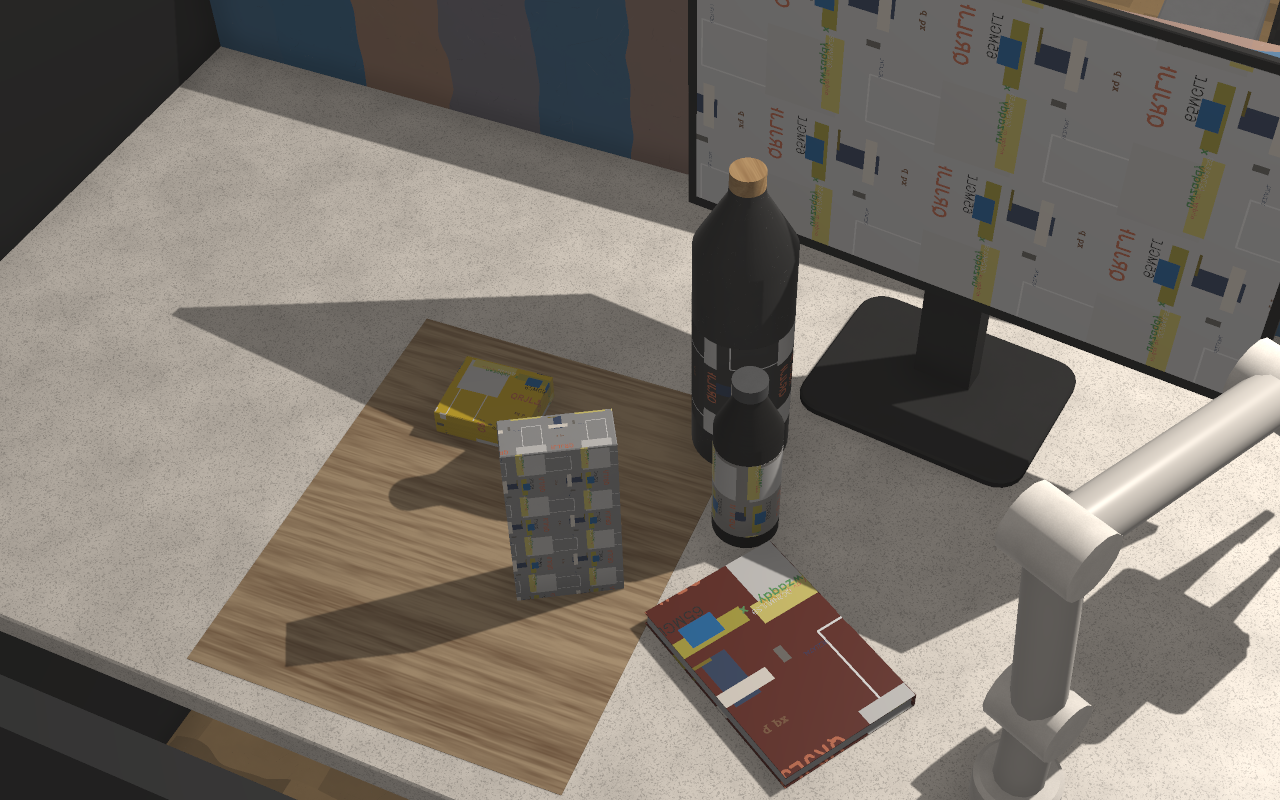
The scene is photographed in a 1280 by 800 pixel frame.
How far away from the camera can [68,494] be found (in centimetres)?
154.0

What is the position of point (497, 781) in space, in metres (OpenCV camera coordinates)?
(-0.110, 0.296, 1.333)

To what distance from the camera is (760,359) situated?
4.719 ft

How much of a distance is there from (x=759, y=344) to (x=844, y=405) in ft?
0.61

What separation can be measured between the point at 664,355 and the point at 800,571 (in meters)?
0.28

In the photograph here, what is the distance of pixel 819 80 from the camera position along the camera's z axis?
142.7 centimetres

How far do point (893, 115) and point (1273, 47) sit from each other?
33.8 cm

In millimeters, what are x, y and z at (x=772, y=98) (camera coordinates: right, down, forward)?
(113, -257, 1468)

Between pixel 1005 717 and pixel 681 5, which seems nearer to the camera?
pixel 1005 717

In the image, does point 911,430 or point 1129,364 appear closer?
point 1129,364

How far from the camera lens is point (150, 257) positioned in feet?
5.75

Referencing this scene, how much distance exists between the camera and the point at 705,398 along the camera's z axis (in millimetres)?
1492

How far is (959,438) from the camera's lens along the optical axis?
155.0cm

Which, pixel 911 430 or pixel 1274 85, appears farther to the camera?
pixel 911 430

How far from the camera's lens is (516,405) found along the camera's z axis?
1.56 meters

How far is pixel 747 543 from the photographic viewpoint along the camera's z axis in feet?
4.85

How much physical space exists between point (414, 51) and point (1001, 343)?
713 mm
